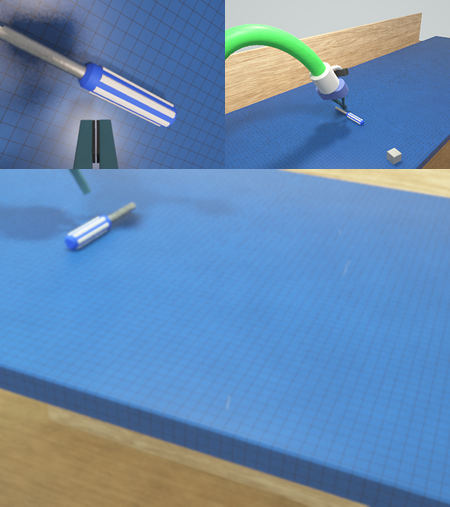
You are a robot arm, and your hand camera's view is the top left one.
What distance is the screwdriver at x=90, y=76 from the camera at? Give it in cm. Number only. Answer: 13.1
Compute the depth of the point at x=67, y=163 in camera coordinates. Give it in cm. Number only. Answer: 16.1
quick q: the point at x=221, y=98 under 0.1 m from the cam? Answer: no
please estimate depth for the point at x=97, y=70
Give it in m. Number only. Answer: 0.134
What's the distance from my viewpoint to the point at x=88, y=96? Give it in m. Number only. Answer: 0.154
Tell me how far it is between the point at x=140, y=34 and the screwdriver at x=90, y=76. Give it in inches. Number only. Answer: 2.1
